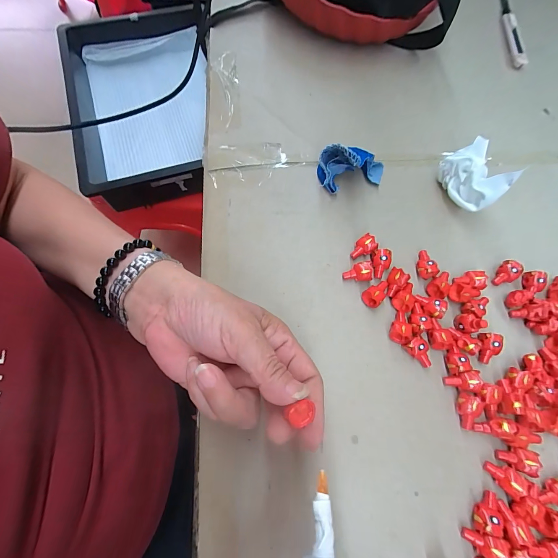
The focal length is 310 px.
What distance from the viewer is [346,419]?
0.764ft

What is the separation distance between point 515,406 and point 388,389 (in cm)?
8.9

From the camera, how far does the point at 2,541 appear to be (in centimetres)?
15.4

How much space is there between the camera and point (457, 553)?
20.4 centimetres

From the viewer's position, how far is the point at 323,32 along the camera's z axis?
38.5cm

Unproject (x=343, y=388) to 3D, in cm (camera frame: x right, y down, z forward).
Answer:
(5.0, 8.6, 24.2)

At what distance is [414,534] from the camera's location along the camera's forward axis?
20.8cm

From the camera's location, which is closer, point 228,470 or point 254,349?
point 254,349

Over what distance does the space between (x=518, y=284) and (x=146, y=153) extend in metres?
0.648

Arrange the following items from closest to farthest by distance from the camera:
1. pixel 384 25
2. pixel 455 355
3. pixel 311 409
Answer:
1. pixel 311 409
2. pixel 455 355
3. pixel 384 25

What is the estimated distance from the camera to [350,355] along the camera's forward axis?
0.829 ft

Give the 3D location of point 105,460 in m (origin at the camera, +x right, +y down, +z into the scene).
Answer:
(-0.125, 0.131, 0.224)

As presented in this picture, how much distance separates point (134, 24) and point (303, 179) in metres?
0.638

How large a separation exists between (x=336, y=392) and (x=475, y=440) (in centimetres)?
10.7

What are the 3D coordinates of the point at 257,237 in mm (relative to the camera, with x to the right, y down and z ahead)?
(-20, -39, 289)

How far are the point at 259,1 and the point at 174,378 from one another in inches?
18.89

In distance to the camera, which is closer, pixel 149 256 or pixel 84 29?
pixel 149 256

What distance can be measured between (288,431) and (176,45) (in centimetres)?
84.8

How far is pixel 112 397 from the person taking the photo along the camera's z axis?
237 millimetres

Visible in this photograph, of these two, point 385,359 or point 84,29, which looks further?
point 84,29

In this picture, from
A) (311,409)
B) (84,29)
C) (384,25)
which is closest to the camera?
(311,409)

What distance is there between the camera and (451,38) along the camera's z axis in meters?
0.373

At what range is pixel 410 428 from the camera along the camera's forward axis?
0.757 ft
